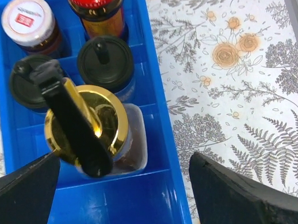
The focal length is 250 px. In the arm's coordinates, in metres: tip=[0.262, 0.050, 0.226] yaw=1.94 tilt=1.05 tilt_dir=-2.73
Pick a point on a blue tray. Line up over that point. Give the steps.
Blue tray: pixel (154, 216)
Spot straight below the gripper: (134, 165)
Error right in the picture ~ 0.026 m
Error up in the picture ~ -0.071 m
Picture right, in the arm's axes = (cos(yaw), sin(yaw)) = (cos(1.94), sin(1.94)) = (-0.361, 0.933)
Picture up, in the arm's axes = (-sin(yaw), cos(yaw)) = (-0.933, -0.361)
Move = error right * picture right + error up * picture up = 0.026 * (-0.361, 0.933) + (-0.071) * (-0.933, -0.361) = (0.057, 0.050) m
Target = tip + move = (0.262, 0.050) + (0.057, 0.050) = (0.319, 0.100) m
Distance to move = sqrt(0.057**2 + 0.050**2) = 0.076 m
Lined up before the move (within 0.02 m)? 0.076 >= 0.02, so no
